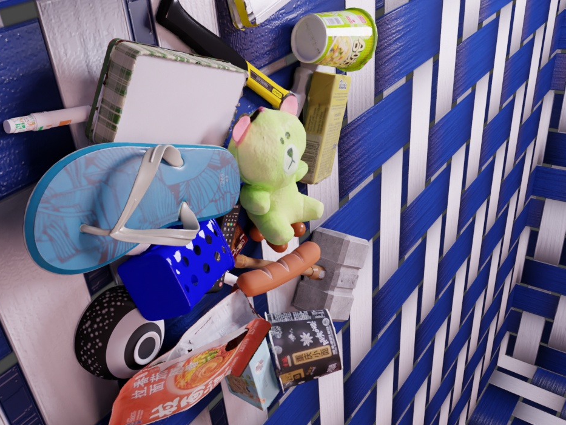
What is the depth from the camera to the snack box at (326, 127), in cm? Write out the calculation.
Edges: (331, 73), (308, 184)
True size parallel to the image plane ~ 18.7 cm
Size in pixels = sqrt((331 - 308)**2 + (184 - 73)**2) = 113 px
Focal length ~ 560 px
Depth = focal length * true size / size in pixels = 560 * 18.7 / 113 = 92.7 cm
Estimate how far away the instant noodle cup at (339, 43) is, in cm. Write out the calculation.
Edges: (290, 39), (377, 39)
True size parallel to the image plane ~ 13.4 cm
Size in pixels = 377 - 290 = 87 px
Depth = focal length * true size / size in pixels = 560 * 13.4 / 87 = 86.3 cm
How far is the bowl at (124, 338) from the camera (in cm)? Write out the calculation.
Edges: (135, 304), (81, 366)
True size parallel to the image plane ~ 10.2 cm
Size in pixels = sqrt((135 - 81)**2 + (366 - 304)**2) = 82 px
Depth = focal length * true size / size in pixels = 560 * 10.2 / 82 = 69.7 cm
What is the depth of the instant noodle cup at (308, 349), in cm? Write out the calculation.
Edges: (295, 311), (311, 380)
True size parallel to the image plane ~ 12.1 cm
Size in pixels = sqrt((311 - 295)**2 + (380 - 311)**2) = 71 px
Depth = focal length * true size / size in pixels = 560 * 12.1 / 71 = 95.4 cm
